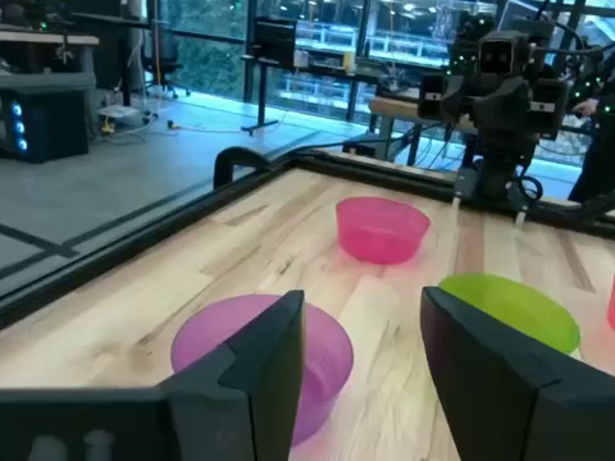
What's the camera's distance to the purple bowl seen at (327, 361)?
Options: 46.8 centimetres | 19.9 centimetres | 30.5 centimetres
30.5 centimetres
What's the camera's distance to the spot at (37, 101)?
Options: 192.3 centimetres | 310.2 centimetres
310.2 centimetres
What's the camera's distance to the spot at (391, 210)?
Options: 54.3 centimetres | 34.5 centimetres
54.3 centimetres
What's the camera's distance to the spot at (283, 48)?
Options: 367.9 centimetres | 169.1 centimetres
367.9 centimetres
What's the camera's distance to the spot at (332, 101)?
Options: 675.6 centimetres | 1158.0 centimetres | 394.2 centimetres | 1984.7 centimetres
394.2 centimetres
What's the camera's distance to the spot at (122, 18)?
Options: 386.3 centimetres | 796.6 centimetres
386.3 centimetres
